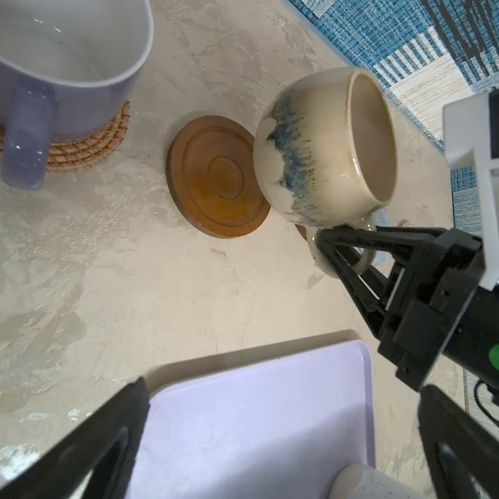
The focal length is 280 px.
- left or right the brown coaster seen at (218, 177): Left.
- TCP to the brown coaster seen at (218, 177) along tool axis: 20 centimeters.
